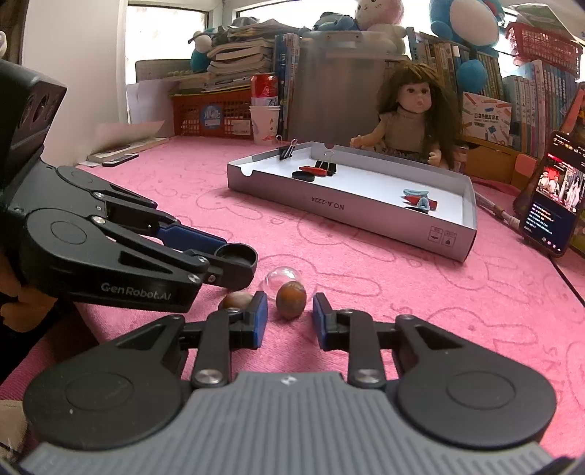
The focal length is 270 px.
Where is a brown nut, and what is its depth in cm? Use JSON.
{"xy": [291, 297], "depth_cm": 16.1}
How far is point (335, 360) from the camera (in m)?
0.140
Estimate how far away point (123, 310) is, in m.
0.163
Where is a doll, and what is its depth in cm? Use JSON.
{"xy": [419, 126], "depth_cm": 45.1}
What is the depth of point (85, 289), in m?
0.083
